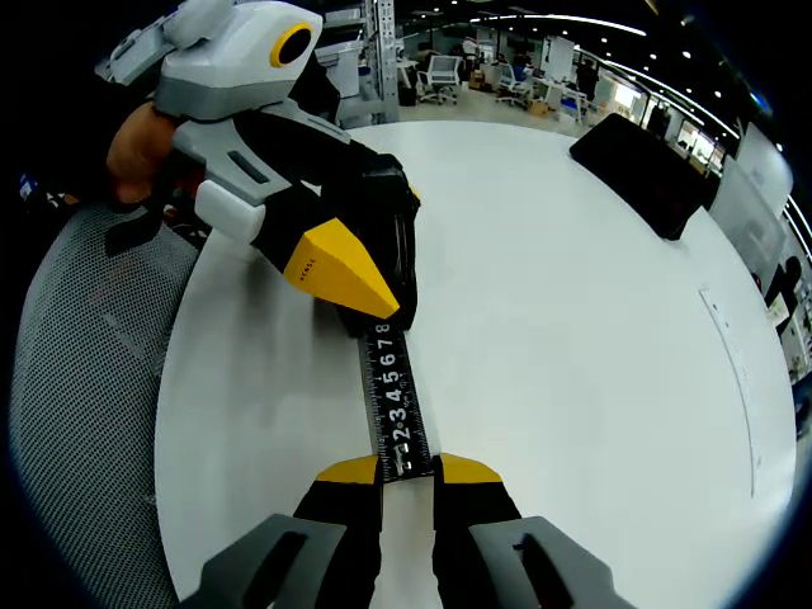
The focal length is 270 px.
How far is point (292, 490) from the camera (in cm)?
11.8
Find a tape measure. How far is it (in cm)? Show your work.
Pixel: (390, 392)
Opposite edges: (368, 407), (416, 396)
Apparent size = √((416 − 368)² + (407 − 396)²) = 49 px
Physical size ≈ 2.3 cm
Depth = focal length × physical size ÷ apparent size = 270 × 2.3 ÷ 49 = 12.7 cm
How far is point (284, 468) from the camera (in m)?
0.12
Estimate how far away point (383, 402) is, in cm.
11.8
